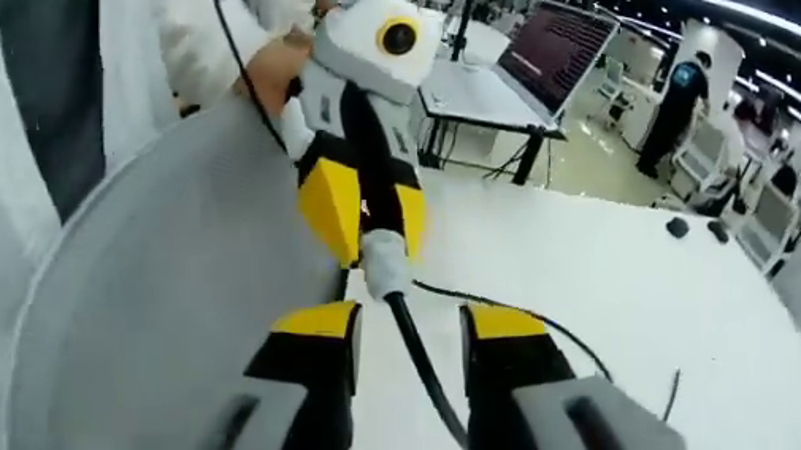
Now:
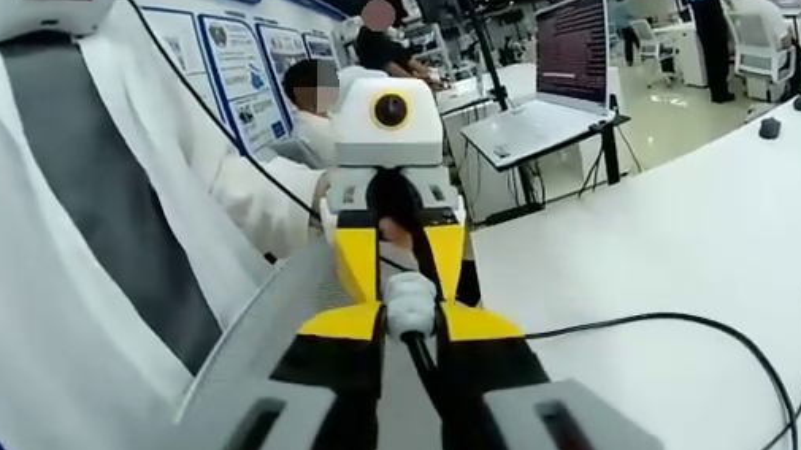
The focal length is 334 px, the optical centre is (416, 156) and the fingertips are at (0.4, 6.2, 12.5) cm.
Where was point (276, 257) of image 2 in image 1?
[187, 104]
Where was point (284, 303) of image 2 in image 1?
[180, 163]
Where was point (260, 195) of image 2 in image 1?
[199, 32]
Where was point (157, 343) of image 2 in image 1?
[35, 175]
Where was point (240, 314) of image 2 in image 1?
[130, 159]
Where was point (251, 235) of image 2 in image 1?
[170, 69]
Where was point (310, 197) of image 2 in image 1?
[248, 59]
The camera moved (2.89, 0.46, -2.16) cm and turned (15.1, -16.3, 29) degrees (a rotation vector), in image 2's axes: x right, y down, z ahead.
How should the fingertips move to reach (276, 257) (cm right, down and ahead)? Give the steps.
Match in image 1: (187, 104)
Lens distortion: too large to triangulate
Depth by eye ~ 31.2 cm
Right of the camera ~ -14.4 cm
Down from the camera ~ 10.4 cm
Offset = (right, down, depth) - fingertips = (-14.4, 10.4, 31.2) - (0.4, 6.2, 12.5) = (-14.8, 4.2, 18.7) cm
Between the fingers? no
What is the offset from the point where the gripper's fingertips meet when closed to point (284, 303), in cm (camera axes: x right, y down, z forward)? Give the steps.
Match in image 1: (180, 163)
Lens distortion: too large to triangulate
Depth by eye ~ 23.4 cm
Right of the camera ~ -10.5 cm
Down from the camera ~ 11.7 cm
Offset = (right, down, depth) - fingertips = (-10.5, 11.7, 23.4) - (0.4, 6.2, 12.5) = (-10.9, 5.5, 10.9) cm
Between the fingers? no
